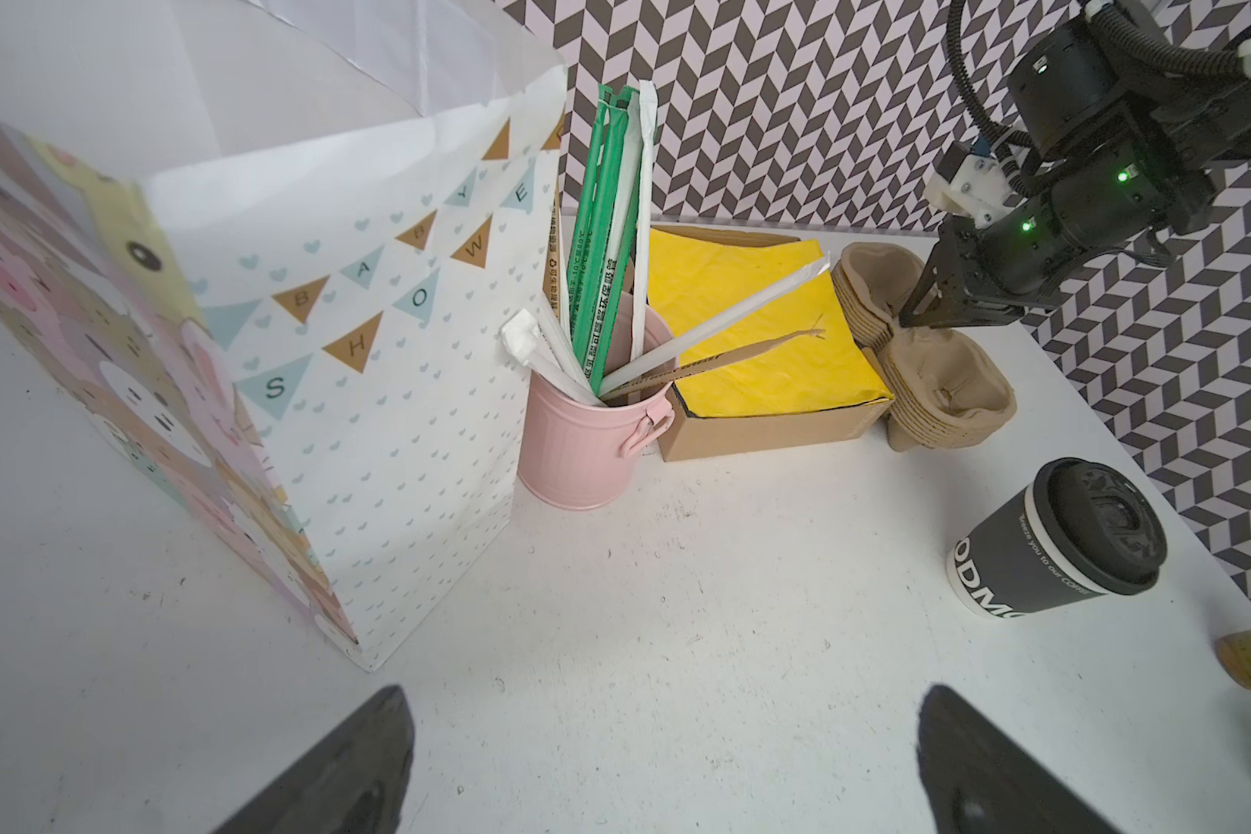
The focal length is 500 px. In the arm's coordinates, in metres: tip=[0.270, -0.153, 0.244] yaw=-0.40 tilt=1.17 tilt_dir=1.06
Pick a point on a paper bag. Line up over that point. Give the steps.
Paper bag: pixel (383, 396)
Going straight down, the gripper lands at: (536, 817)
Error right in the picture ≈ -0.076 m
Error up in the picture ≈ 0.085 m
Picture right, in the arm's axes = (cos(yaw), sin(yaw)) = (cos(-0.40), sin(-0.40)) = (0.921, -0.389)
Picture up, in the arm's axes = (-sin(yaw), cos(yaw)) = (0.389, 0.921)
Move = error right * picture right + error up * picture up = -0.076 * (0.921, -0.389) + 0.085 * (0.389, 0.921) = (-0.037, 0.108) m
Target = tip + move = (0.270, -0.153) + (-0.037, 0.108) = (0.233, -0.045) m
Distance to move = sqrt((-0.037)^2 + 0.108^2) = 0.114 m
Lined up before the move (within 0.02 m)? 0.114 >= 0.02, so no
